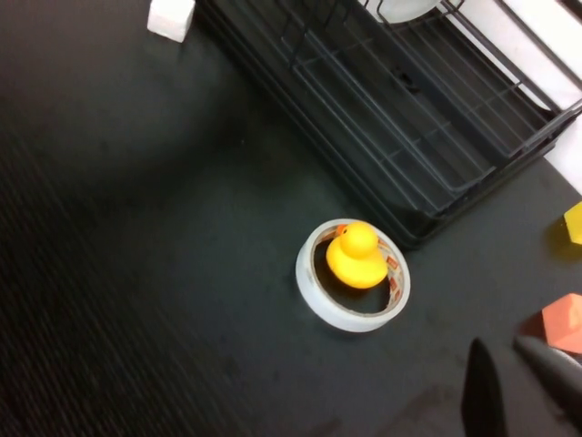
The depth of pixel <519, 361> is 10.2 centimeters.
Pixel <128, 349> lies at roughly 38.3 centimeters from the camera.
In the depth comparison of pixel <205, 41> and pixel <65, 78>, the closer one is pixel <65, 78>.
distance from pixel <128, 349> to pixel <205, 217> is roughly 12.7 centimeters
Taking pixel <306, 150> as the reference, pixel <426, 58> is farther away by 14.3 centimeters.
